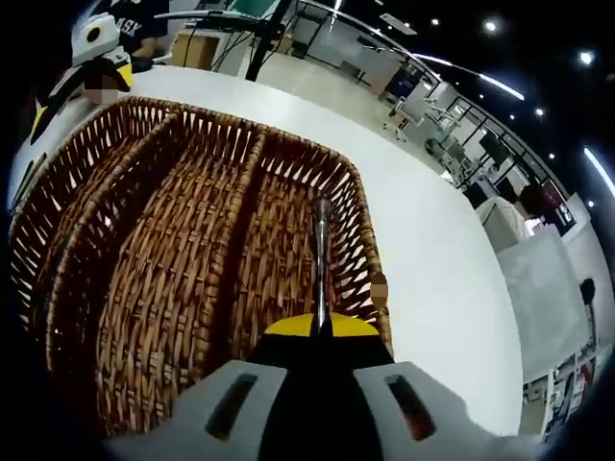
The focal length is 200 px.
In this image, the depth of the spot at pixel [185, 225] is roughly 11.8 cm.
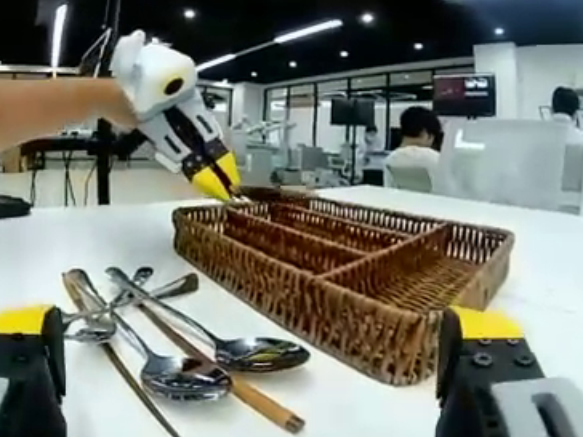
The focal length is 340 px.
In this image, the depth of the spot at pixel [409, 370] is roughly 18.5 cm.
